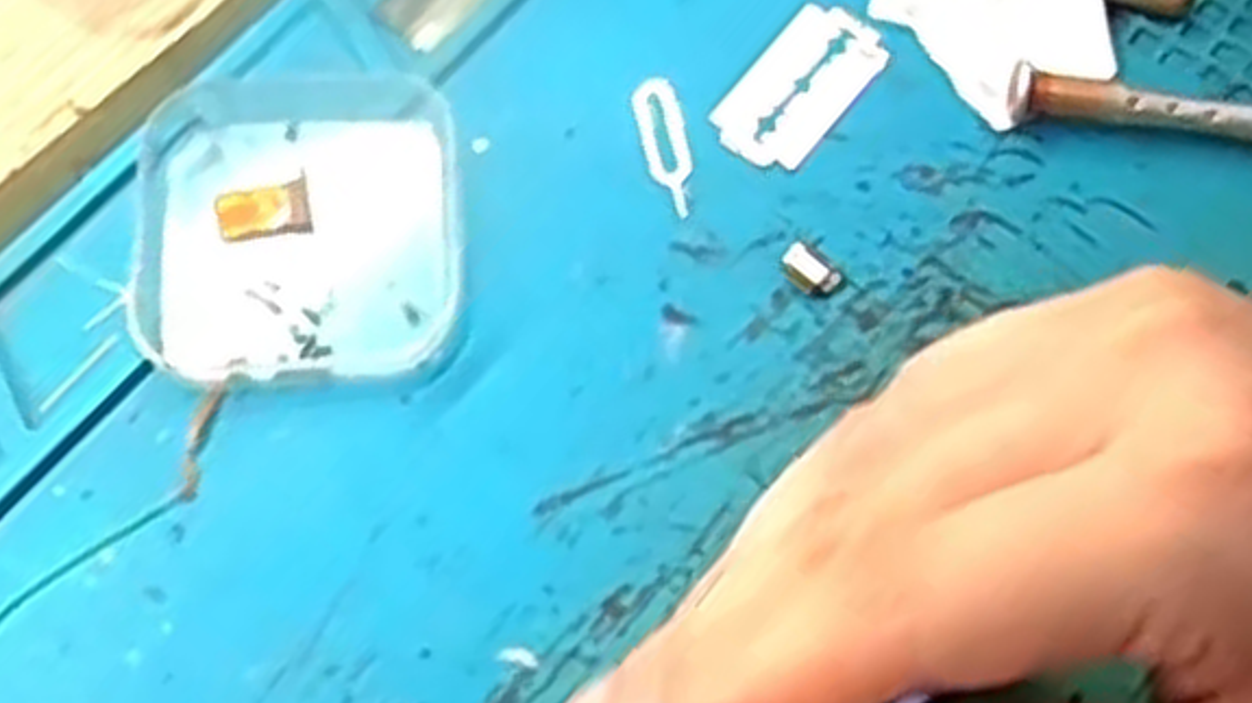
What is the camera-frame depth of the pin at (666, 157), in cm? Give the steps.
Edges: (649, 77), (682, 219)
Real size across the line of sight ≈ 3.1 cm
Size in pixels = √((682 - 649)² + (219 - 77)²) = 146 px
Focal length ≈ 1660 px
Depth = focal length × real size / size in pixels = 1660 × 3.1 / 146 = 35.2 cm
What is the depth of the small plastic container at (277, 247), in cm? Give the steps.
Edges: (134, 243), (465, 241)
Real size across the line of sight ≈ 6.7 cm
Size in pixels = √((465 - 134)² + (243 - 241)²) = 331 px
Depth = focal length × real size / size in pixels = 1660 × 6.7 / 331 = 33.6 cm
